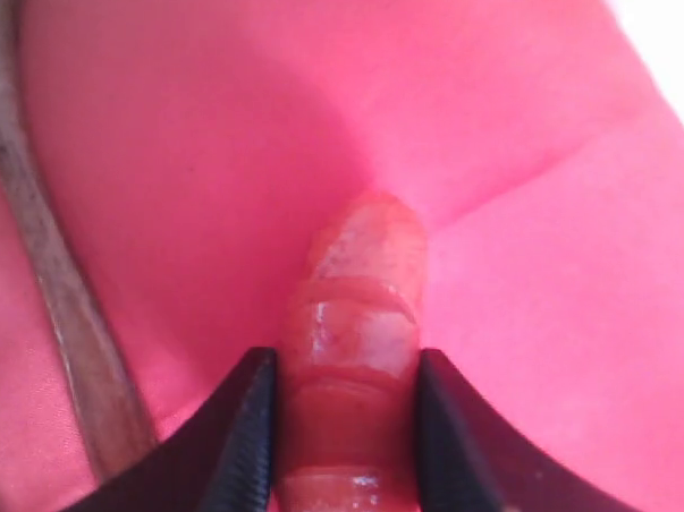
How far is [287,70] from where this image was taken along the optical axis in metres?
0.122

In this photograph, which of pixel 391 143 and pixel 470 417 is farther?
pixel 391 143

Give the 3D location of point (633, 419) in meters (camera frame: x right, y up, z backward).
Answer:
(0.068, -0.038, -0.133)

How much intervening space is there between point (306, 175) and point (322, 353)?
4.3cm

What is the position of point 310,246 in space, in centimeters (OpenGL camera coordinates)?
(-0.7, 0.2, -11.5)

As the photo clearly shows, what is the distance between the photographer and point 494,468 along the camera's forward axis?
7.1 cm

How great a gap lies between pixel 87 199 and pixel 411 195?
0.232ft

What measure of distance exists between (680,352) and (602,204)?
3.9cm

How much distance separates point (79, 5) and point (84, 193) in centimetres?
4.0

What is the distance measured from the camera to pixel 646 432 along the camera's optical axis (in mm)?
134

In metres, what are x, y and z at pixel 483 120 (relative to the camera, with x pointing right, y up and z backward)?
(0.032, 0.031, -0.126)

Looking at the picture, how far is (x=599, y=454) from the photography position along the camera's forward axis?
0.133 metres

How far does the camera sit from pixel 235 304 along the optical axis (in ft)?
0.409

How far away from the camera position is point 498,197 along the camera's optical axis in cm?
12.7

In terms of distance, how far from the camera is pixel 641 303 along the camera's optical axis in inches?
5.14

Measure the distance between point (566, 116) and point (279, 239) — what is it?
7.1cm

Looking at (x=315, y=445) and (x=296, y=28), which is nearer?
(x=315, y=445)

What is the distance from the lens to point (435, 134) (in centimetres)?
12.5

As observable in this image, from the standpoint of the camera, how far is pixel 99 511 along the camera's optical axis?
0.062 meters

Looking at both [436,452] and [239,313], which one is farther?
[239,313]

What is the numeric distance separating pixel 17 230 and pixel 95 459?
0.051 m
